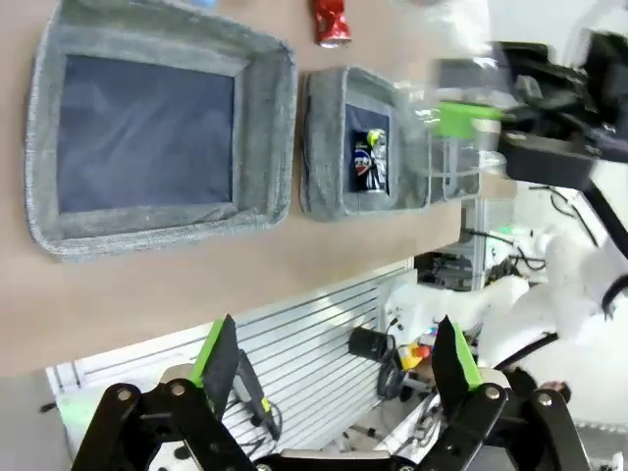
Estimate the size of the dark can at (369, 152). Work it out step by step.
Actual span ~ 10.5 cm
Edges: (369, 130), (371, 191)
Apparent span = sqrt((371 - 369)**2 + (191 - 130)**2) = 61 px
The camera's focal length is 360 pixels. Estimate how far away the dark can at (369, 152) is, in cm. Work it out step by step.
Depth = focal length * actual span / apparent span = 360 * 10.5 / 61 = 62.0 cm
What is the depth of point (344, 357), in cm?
91.0
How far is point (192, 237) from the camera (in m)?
0.33
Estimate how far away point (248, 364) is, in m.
0.63
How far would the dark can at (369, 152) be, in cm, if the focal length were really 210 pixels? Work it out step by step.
Depth = focal length * actual span / apparent span = 210 * 10.5 / 61 = 36.1 cm
